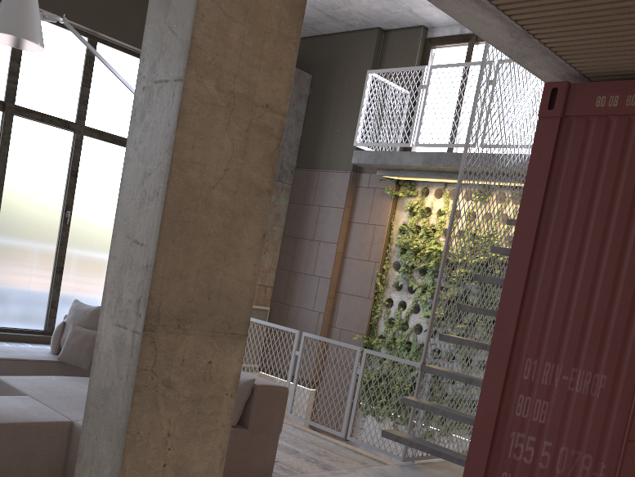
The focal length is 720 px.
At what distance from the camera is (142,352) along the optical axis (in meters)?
2.72

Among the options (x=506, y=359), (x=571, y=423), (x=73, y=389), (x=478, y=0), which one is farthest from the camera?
(x=73, y=389)

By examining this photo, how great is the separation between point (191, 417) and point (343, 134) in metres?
7.97

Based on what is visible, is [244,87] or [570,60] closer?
[244,87]

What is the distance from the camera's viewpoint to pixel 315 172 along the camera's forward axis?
1077cm

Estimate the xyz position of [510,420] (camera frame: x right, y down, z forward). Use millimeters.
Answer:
(1322, 1235, 4786)

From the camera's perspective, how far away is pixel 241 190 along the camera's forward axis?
9.82 ft

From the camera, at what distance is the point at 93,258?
10486mm

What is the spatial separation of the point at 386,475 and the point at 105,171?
6.64 metres

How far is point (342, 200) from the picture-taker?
10317 mm

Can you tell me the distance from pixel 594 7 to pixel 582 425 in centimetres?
243

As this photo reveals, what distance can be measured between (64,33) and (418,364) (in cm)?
669

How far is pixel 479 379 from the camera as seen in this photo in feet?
19.4

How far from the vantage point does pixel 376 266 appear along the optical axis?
32.3 ft

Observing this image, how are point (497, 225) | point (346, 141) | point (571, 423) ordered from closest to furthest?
point (571, 423) → point (497, 225) → point (346, 141)

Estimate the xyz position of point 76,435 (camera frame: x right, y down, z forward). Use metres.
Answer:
(-1.53, 1.24, 4.41)

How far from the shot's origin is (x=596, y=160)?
4.73m

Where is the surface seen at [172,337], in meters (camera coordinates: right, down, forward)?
(-0.57, 0.39, 2.81)

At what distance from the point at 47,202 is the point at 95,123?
130cm

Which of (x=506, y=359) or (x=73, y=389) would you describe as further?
(x=73, y=389)

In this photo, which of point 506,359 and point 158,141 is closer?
point 158,141

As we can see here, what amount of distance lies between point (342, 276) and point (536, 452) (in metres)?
5.79

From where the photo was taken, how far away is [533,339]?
15.7ft
